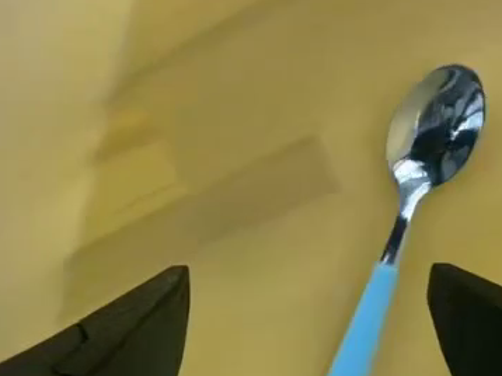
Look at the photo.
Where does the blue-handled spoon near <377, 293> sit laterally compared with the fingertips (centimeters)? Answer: About 3.0 centimeters right, I think.
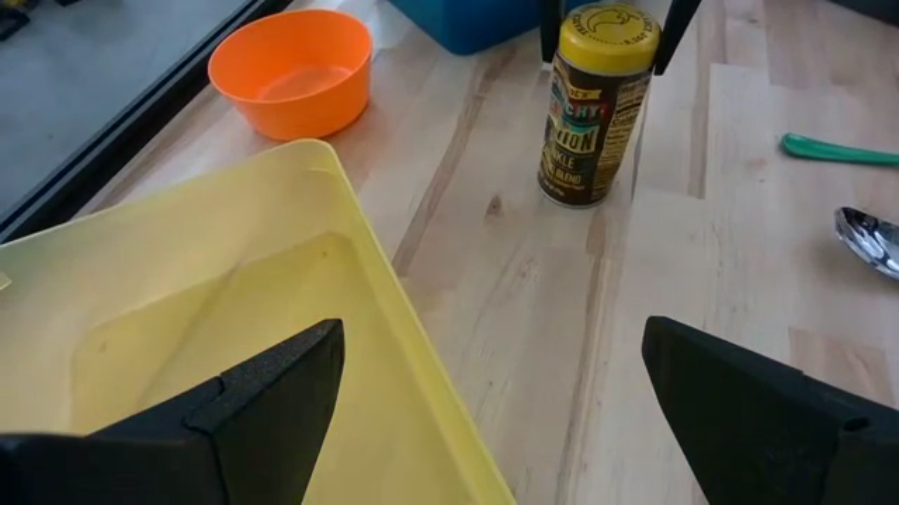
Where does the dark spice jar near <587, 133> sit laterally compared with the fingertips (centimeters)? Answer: About 6.1 centimeters right, I think.
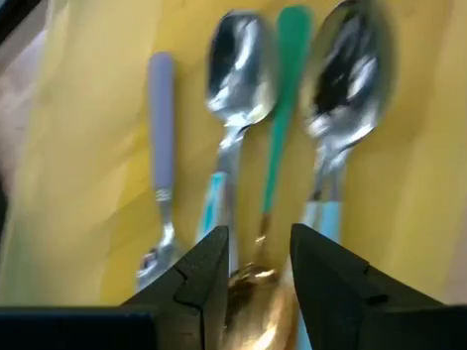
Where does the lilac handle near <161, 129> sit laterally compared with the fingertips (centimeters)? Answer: About 5.2 centimeters left, I think.
